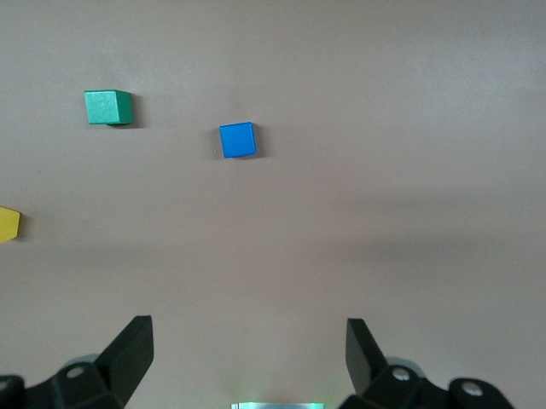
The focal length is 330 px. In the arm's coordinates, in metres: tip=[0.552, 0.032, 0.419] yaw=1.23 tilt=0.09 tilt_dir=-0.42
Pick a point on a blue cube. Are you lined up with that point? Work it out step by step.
Blue cube: pixel (236, 140)
Where the gripper would land: (268, 190)
Gap right in the picture: about -0.047 m
Gap up in the picture: about 0.086 m
Picture right, in the arm's axes = (cos(yaw), sin(yaw)) = (cos(1.23), sin(1.23)) = (0.334, 0.942)
Picture up, in the arm's axes = (-sin(yaw), cos(yaw)) = (-0.942, 0.334)
Move = gap right * picture right + gap up * picture up = -0.047 * (0.334, 0.942) + 0.086 * (-0.942, 0.334) = (-0.097, -0.016) m
Goal = tip + move = (0.552, 0.032) + (-0.097, -0.016) = (0.455, 0.016) m
Length of the move = sqrt((-0.097)^2 + (-0.016)^2) = 0.098 m
Lined up (within 0.02 m)? 0.098 >= 0.02, so no
